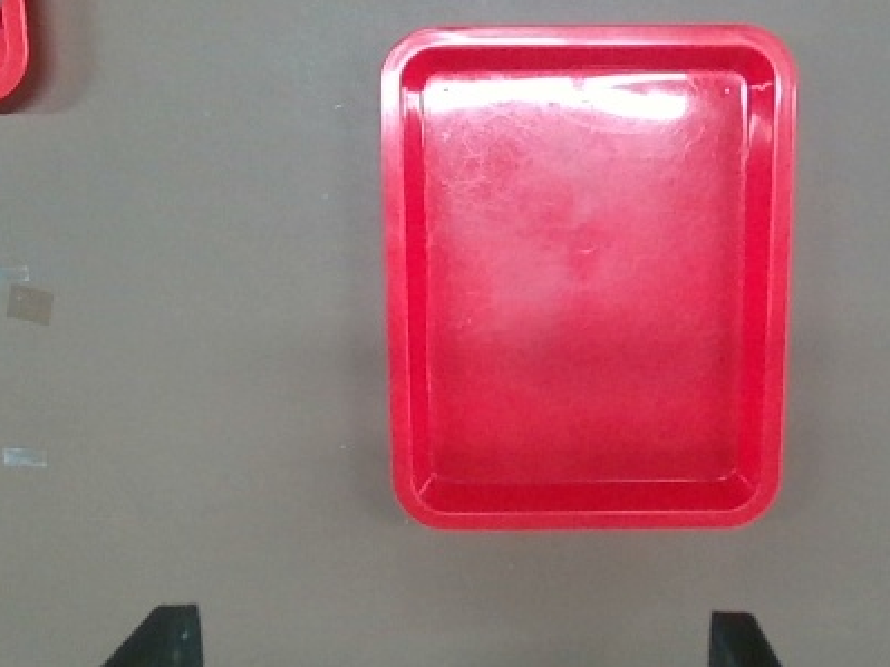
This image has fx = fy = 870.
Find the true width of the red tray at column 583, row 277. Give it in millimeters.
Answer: 267 millimeters.
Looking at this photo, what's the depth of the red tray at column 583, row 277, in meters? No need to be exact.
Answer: 0.59 meters.
